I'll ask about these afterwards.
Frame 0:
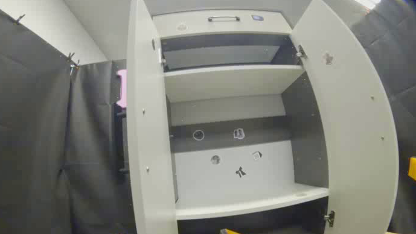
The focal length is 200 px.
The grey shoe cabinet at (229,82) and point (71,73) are 121.9 centimeters apart.
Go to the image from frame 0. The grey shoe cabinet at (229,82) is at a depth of 69.5 centimeters.
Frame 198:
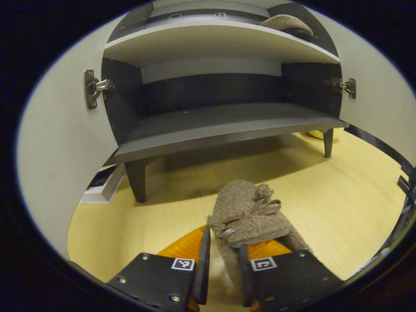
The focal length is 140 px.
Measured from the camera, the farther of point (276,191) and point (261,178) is point (261,178).
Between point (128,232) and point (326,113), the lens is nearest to point (128,232).
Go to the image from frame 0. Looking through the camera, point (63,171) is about 82.8 centimeters away.
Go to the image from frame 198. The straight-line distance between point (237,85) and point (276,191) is 32.1 centimeters.
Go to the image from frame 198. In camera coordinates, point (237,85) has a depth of 33.3 centimeters.
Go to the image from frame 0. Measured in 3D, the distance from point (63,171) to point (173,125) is 73.4 centimeters.
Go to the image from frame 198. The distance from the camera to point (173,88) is 31.0 centimeters.
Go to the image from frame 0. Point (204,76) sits 62.6 centimeters from the camera.
